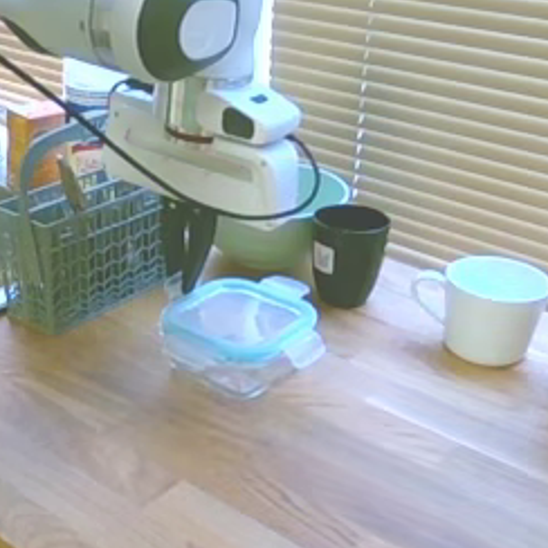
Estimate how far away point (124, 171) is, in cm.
84.5
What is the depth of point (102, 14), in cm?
64.0
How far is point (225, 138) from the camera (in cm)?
74.6
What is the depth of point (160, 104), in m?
0.758
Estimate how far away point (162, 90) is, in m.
0.749
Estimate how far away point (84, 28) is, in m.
0.657
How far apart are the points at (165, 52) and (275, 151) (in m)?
0.144
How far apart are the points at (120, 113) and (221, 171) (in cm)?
12.1
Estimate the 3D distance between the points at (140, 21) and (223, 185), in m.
0.191
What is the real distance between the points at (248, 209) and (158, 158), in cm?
10.5
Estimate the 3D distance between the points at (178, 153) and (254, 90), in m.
0.092
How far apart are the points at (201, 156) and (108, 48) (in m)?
0.159
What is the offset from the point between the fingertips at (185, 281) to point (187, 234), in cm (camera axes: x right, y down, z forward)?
0.1, -4.3, -3.9
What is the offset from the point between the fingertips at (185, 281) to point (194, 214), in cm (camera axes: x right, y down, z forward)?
0.7, -6.0, -5.4
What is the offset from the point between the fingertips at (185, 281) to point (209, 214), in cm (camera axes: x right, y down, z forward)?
2.2, -5.9, -6.4
